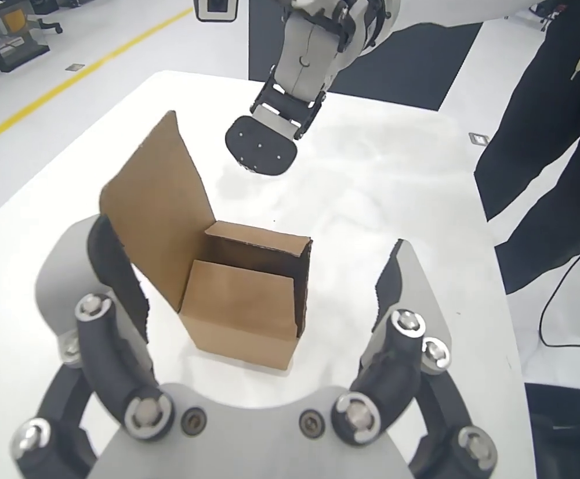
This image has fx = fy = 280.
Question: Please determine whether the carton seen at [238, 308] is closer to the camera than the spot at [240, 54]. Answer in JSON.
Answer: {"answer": true}

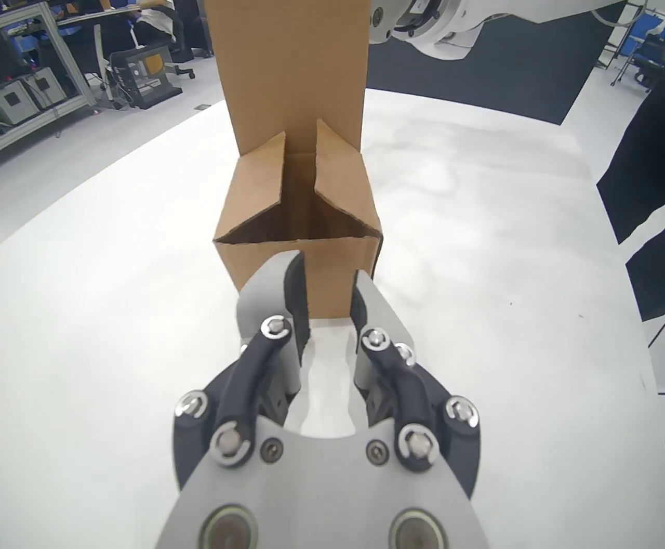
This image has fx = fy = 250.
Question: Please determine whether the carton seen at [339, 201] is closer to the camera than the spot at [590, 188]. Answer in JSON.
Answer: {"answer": true}

